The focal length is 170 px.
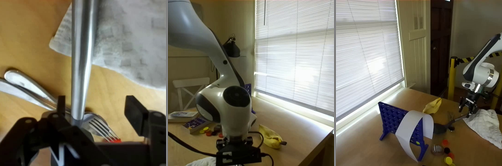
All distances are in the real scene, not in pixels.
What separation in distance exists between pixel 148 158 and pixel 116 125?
8.91 inches

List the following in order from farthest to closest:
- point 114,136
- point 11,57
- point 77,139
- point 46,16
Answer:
point 114,136 > point 11,57 > point 46,16 > point 77,139

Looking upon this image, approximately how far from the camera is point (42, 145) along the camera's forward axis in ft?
0.377

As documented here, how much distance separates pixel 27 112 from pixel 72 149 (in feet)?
0.603

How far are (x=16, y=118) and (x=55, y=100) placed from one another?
7.8cm

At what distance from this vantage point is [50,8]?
14.7 cm

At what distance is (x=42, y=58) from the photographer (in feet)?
0.606

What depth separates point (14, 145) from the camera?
3.46 inches

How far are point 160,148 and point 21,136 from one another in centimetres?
7.4

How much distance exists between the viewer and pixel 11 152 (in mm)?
83

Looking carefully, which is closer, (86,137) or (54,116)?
(86,137)

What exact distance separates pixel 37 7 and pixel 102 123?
0.203 m

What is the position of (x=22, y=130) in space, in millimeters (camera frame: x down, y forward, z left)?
(29, 101, 37)

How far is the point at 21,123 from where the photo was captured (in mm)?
108

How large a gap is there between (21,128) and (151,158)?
2.87 inches

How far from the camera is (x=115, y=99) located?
0.253 m

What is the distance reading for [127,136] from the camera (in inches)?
13.58

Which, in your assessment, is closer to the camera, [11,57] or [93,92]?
[11,57]

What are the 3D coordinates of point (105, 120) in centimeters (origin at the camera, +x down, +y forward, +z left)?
(6.5, 29.3, -3.8)

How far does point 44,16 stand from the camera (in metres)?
0.151

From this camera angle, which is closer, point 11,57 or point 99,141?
point 11,57

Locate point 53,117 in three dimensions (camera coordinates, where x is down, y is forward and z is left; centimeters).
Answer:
(2.5, 11.9, 2.2)

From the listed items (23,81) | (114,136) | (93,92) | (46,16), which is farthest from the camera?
(114,136)
